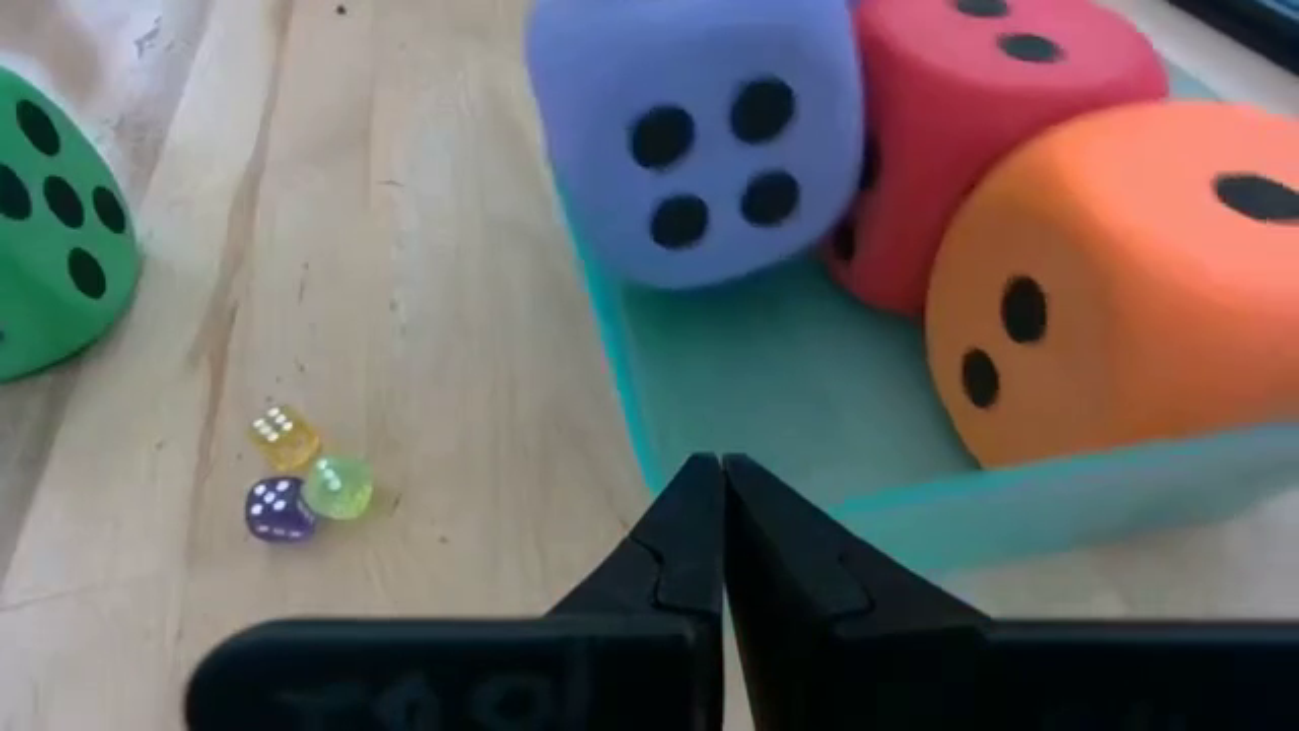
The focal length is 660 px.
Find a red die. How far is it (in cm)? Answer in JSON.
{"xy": [985, 68], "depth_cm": 16.7}
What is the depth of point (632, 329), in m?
0.221
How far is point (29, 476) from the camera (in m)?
0.190
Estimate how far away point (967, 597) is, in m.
0.166
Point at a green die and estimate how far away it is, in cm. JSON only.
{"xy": [70, 252], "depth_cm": 21.1}
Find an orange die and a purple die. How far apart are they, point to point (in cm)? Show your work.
Orange die: pixel (1111, 307), depth: about 13.9 cm
Purple die: pixel (701, 100), depth: about 16.3 cm
Difference across the image: about 10.1 cm
Depth difference = 16.3 - 13.9 = 2.4 cm
Straight-line distance = sqrt(difference across the image^2 + depth difference^2) = sqrt(10.1^2 + 2.4^2) = 10.4 cm
